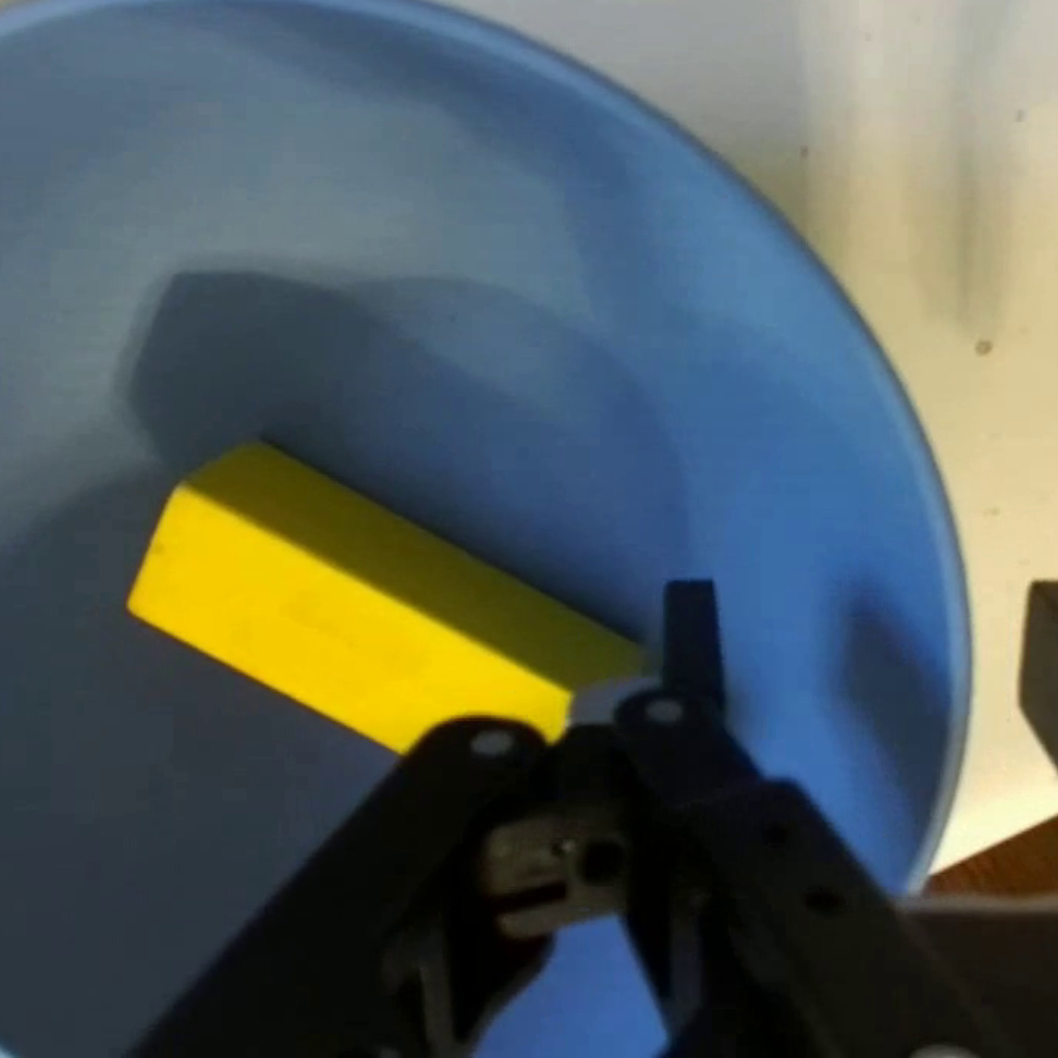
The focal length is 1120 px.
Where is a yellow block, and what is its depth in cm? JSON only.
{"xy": [326, 599], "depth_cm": 19.5}
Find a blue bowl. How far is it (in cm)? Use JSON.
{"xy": [22, 461], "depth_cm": 19.0}
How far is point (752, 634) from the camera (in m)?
0.198
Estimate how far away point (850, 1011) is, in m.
0.074
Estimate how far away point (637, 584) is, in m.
0.215
